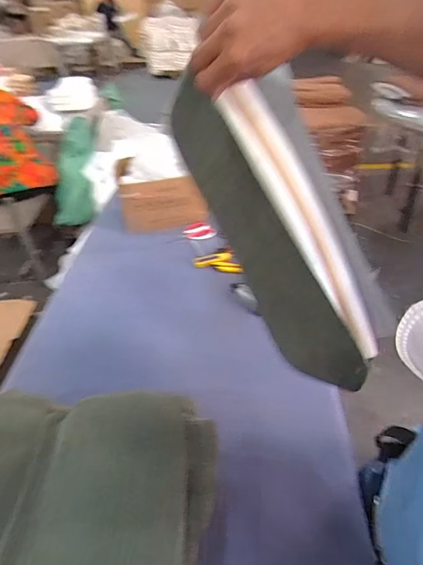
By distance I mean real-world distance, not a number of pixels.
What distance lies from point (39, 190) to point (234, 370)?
6.718 feet

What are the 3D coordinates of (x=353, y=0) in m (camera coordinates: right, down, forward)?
(0.127, -0.250, 0.339)

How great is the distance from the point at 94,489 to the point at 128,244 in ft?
3.15

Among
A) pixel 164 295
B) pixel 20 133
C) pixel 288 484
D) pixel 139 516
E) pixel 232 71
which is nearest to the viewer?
pixel 232 71

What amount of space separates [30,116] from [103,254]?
1.55m

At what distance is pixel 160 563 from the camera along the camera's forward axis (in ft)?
1.50

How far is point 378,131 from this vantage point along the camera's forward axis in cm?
237.0

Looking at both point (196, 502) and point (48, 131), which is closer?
point (196, 502)

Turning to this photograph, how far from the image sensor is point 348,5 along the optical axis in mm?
342

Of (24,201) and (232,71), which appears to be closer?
(232,71)

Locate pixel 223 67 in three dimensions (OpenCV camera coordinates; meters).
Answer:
(0.011, -0.204, 0.362)

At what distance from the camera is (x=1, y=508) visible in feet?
1.73

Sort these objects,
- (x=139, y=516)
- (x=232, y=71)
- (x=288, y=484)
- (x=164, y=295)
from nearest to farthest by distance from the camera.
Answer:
(x=232, y=71), (x=139, y=516), (x=288, y=484), (x=164, y=295)

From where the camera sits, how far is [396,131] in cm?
239.7

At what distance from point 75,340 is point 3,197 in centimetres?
176.0

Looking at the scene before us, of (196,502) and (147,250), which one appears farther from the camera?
(147,250)

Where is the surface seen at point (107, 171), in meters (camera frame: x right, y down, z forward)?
(-0.708, -0.750, 2.588)

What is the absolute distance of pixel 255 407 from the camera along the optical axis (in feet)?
2.79

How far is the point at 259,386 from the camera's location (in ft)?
2.92

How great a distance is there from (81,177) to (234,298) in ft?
6.17

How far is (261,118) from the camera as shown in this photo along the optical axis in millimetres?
435

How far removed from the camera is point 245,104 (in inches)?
16.90

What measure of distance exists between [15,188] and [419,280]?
8.331 feet
